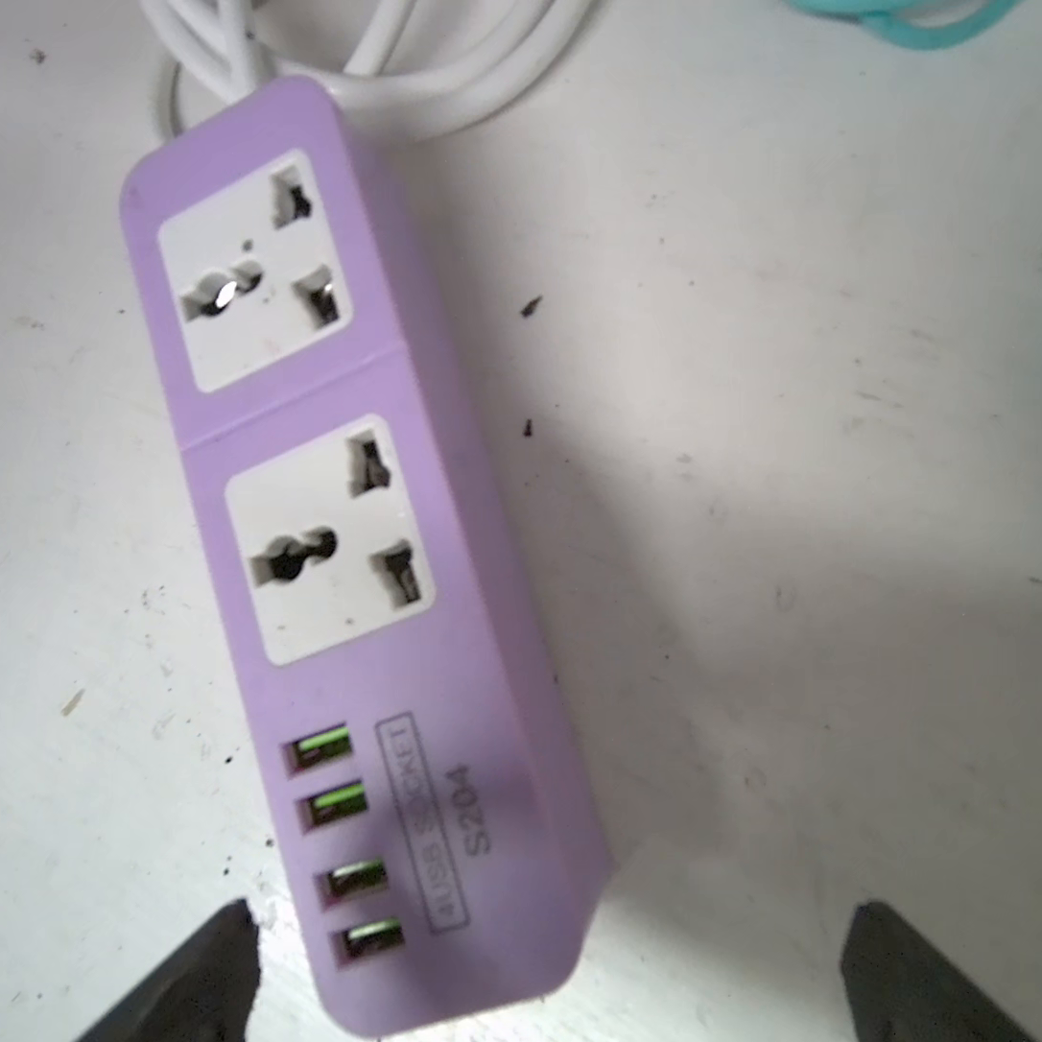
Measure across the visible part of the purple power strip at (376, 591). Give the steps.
Actual span ≈ 15.9 cm
Edge pixels: (248, 100), (485, 1008)
Span in the image = sqrt((485 - 248)^2 + (1008 - 100)^2) = 938 px
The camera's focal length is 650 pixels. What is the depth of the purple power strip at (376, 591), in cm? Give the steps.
Depth = focal length * actual span / span in the image = 650 * 15.9 / 938 = 11.0 cm
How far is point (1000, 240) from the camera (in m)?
0.131
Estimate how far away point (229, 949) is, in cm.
8.7
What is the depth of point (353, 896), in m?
0.107
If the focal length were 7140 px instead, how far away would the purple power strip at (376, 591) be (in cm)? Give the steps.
Depth = focal length * actual span / span in the image = 7140 * 15.9 / 938 = 121.0 cm
